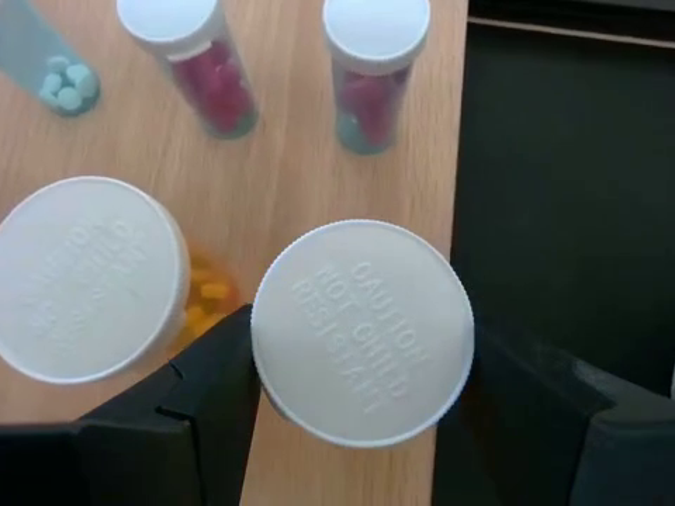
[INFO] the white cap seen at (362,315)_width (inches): 1.7
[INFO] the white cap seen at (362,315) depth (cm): 8.9
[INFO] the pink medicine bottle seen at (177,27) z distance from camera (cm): 12.1
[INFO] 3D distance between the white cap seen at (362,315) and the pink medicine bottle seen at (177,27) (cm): 9.1
